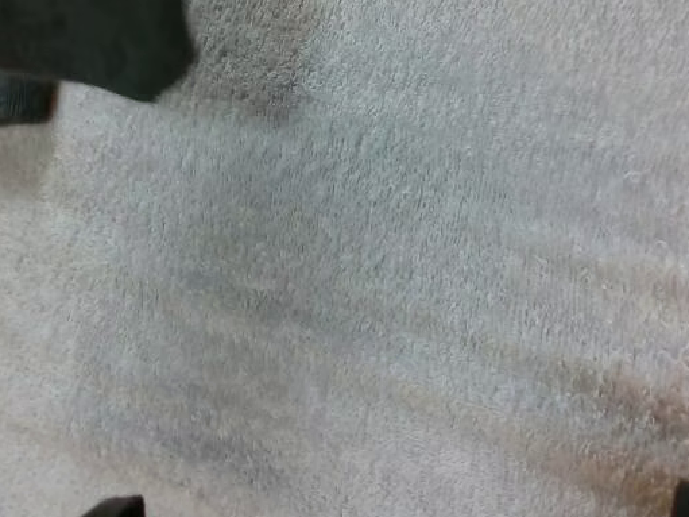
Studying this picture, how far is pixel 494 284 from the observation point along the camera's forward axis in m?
0.32

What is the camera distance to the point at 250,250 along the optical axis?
378 mm

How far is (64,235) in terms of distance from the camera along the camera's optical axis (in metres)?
0.43

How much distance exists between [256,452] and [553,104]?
7.55 inches

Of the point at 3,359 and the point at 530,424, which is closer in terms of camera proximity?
the point at 530,424

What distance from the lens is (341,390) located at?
34.4 cm

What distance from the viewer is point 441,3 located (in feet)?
1.15

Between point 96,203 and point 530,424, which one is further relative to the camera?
point 96,203

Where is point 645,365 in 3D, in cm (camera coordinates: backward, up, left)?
(-29.0, -3.8, -10.7)

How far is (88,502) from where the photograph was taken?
39.8cm

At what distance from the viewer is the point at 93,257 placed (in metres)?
0.42

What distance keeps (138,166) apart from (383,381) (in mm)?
175

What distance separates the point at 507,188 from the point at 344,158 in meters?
0.08

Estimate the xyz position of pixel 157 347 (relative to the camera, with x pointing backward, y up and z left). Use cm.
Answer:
(-39.4, -4.3, 8.9)

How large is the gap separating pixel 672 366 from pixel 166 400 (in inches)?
8.81

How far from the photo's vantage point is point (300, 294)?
0.36 meters

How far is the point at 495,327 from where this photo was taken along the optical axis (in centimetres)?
31.8

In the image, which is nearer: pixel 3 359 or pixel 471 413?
pixel 471 413

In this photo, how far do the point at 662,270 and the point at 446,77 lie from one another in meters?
0.12

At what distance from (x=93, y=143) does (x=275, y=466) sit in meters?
0.20

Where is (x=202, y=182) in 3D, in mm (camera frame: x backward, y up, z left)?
(-397, 36, 68)
